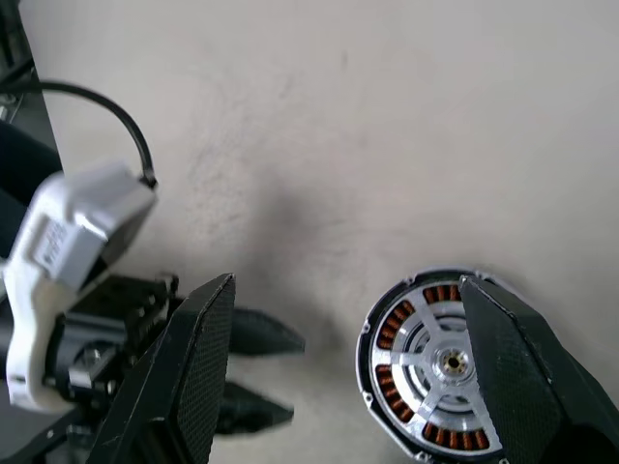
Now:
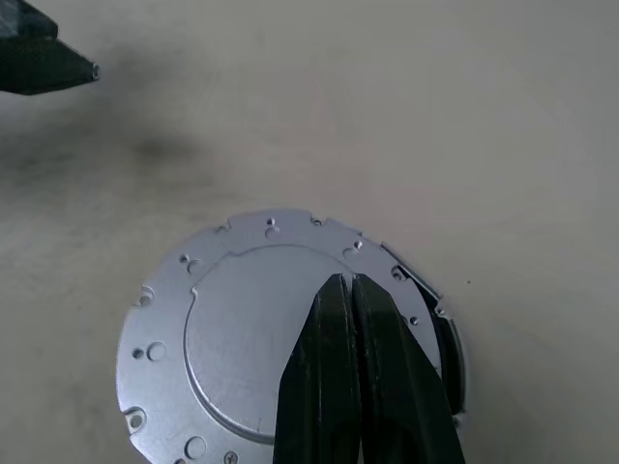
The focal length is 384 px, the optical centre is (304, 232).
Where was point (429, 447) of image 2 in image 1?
on the gripper
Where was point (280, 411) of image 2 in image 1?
on the gripper
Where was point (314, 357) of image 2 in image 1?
on the gripper
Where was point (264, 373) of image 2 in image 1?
out of view
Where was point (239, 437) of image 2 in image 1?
out of view
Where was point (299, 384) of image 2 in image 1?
on the gripper
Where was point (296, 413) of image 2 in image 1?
on the gripper
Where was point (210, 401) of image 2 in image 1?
out of view
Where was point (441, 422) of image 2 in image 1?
on the gripper
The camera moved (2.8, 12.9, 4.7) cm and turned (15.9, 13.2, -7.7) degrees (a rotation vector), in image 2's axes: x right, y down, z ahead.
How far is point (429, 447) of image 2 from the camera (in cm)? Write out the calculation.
Match in image 1: it moves with the camera, so can't triangulate
Estimated depth ≈ 5.6 cm
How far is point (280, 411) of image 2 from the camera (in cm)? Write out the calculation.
Match in image 1: it moves with the camera, so can't triangulate
Estimated depth ≈ 6.5 cm
